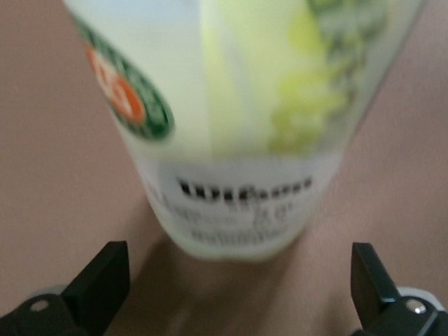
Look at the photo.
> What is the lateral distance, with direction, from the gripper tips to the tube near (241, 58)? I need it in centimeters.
Right: 0.6 cm.
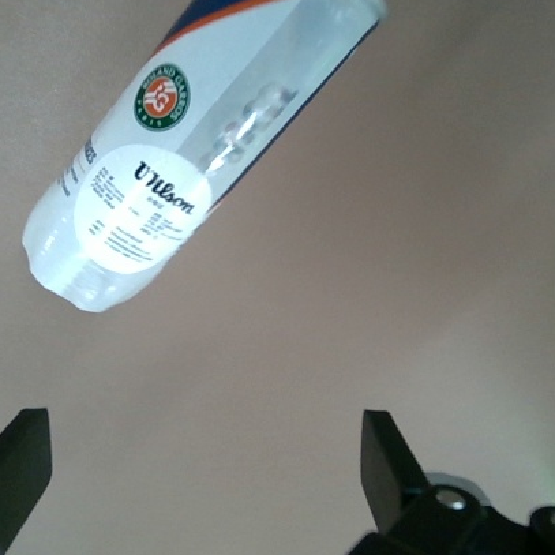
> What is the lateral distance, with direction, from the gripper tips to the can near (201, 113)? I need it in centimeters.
Left: 0.6 cm.
